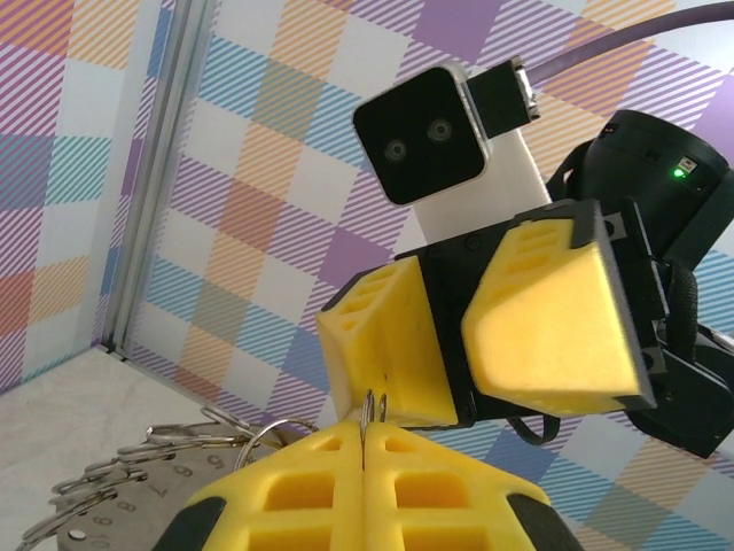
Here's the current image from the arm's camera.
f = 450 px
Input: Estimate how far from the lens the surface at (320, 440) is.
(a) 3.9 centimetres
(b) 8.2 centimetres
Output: b
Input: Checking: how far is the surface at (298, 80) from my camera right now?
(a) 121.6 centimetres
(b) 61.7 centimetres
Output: b
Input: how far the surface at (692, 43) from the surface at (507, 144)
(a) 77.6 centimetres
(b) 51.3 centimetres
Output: b
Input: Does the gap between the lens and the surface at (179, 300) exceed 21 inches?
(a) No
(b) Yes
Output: b
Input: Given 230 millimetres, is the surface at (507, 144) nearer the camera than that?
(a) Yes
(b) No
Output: a
